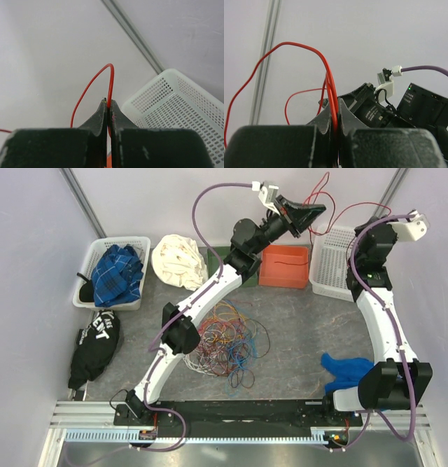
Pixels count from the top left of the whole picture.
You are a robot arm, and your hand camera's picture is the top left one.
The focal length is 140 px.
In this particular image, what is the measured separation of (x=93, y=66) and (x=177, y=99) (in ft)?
1.138

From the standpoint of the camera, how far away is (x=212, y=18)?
23.3 cm

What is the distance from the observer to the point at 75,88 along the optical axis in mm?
469

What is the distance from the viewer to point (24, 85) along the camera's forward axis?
402 millimetres

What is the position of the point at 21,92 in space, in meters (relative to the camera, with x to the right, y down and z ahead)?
(-0.269, 0.025, 0.405)

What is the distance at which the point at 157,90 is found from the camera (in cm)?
55.2

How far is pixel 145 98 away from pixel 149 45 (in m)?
0.212

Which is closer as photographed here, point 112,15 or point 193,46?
point 193,46

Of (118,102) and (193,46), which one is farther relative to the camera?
(118,102)

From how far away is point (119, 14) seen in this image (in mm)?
422

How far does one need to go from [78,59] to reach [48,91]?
0.464ft

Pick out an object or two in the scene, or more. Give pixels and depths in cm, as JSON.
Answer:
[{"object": "white basket", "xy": [175, 105], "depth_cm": 52.6}]

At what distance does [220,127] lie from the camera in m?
0.384

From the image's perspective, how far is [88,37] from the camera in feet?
1.409

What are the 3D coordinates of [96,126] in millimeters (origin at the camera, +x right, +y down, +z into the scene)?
(-9, 24, 80)

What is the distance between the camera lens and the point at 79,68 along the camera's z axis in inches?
17.73

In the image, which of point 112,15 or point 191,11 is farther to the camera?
point 112,15

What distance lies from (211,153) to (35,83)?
0.544 meters
